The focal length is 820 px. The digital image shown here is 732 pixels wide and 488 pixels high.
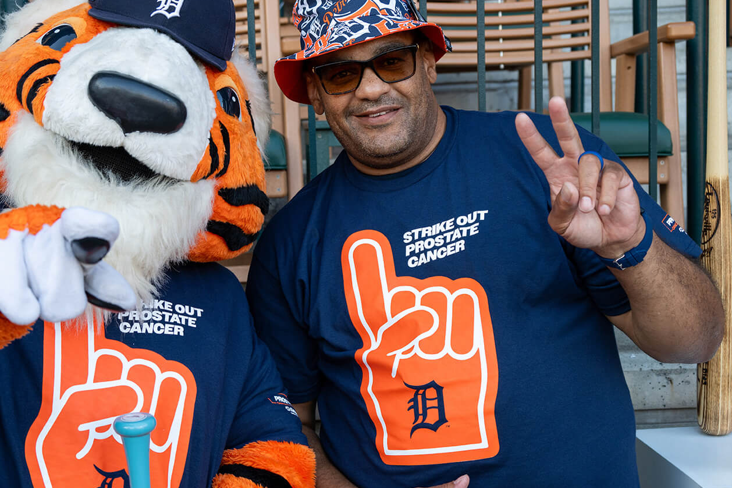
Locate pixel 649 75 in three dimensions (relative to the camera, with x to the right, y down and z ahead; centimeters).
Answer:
(74, -44, 226)

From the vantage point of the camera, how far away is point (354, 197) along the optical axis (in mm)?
1760

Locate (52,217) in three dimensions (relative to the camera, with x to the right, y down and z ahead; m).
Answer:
(-0.38, -0.03, 0.97)

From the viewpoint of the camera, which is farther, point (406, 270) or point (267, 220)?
point (267, 220)

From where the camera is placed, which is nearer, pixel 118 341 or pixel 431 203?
pixel 118 341

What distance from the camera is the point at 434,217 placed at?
1687 mm

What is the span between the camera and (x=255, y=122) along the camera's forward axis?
5.06 ft

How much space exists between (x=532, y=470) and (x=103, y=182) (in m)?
0.99

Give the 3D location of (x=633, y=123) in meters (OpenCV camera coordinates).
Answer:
(0.95, -0.42, 3.04)

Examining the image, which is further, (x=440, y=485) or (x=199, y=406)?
(x=440, y=485)

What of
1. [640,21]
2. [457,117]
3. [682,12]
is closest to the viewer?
[457,117]

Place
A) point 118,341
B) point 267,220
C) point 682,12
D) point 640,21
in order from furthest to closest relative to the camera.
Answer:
point 682,12 > point 640,21 > point 267,220 > point 118,341

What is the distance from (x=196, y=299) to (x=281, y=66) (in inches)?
24.4

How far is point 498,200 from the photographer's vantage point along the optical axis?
5.55ft

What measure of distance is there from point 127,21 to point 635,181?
0.91 m

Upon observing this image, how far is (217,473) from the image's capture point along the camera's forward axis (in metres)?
1.40

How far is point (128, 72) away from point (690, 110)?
198cm

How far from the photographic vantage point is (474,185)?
5.60 ft

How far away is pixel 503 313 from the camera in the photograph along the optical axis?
1637 mm

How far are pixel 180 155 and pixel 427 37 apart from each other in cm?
77

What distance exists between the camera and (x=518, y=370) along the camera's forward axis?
5.29ft

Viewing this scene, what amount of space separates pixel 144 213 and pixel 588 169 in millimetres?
738

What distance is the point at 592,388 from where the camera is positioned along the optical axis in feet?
5.51
